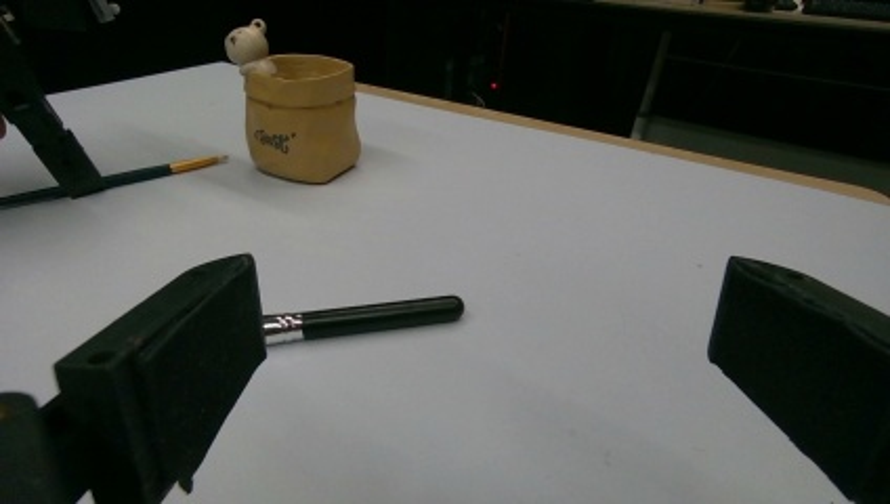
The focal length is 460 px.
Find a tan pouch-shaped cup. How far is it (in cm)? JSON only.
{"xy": [301, 116], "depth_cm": 31.0}
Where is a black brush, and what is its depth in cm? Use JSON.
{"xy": [362, 316], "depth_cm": 20.6}
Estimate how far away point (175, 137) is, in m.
0.407
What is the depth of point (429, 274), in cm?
25.2
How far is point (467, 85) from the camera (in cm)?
193.7
